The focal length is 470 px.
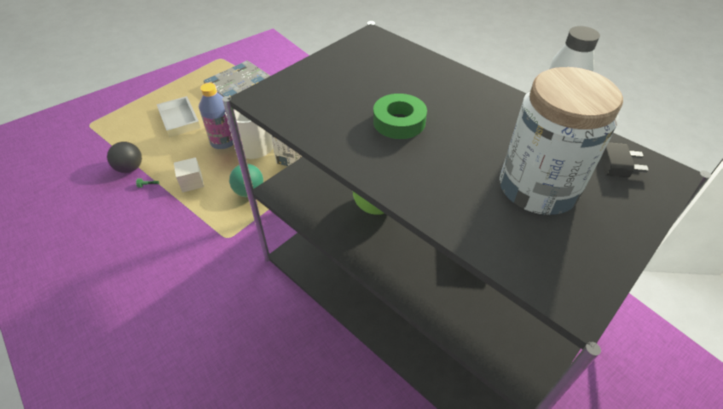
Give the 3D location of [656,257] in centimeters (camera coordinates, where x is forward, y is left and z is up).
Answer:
(165.0, -103.9, -18.7)

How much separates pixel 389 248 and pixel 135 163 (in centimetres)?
62.5

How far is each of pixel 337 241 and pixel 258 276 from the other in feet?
0.79

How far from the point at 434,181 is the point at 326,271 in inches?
15.15

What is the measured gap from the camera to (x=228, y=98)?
1.958 ft

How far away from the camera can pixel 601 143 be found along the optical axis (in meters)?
0.40

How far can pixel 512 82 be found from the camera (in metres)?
2.52

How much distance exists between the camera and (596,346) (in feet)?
1.23

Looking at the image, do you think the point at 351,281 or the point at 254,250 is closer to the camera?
the point at 351,281

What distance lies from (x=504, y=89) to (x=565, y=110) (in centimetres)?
24.3

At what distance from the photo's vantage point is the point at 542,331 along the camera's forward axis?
1.861 ft

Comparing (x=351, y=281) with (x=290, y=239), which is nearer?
(x=351, y=281)

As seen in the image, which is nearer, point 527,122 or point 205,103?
point 527,122

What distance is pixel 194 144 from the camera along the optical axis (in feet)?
3.51

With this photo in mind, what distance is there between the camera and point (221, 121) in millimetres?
1006

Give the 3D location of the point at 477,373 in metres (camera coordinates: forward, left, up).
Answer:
(0.533, -0.132, -0.192)

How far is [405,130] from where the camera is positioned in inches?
21.07
